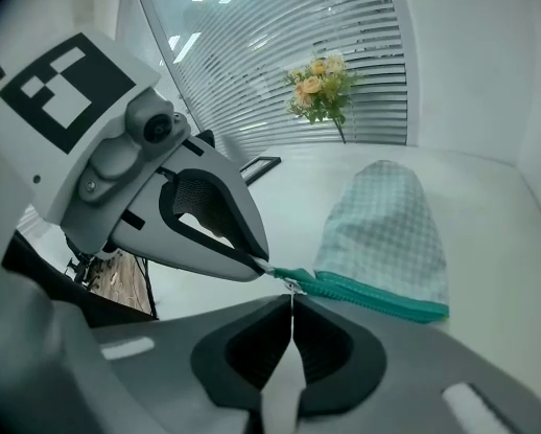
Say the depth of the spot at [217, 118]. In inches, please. 30.7in
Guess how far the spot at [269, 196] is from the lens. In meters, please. 0.366m
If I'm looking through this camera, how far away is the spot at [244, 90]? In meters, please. 0.547m
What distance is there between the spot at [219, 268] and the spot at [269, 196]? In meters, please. 0.279m
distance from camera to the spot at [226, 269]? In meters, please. 0.103m
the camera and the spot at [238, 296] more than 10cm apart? yes
